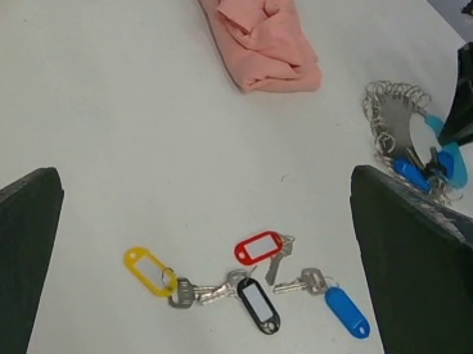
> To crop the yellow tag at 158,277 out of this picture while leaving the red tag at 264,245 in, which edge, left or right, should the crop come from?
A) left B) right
A
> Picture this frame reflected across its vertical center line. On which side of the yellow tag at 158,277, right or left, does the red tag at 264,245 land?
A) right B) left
B
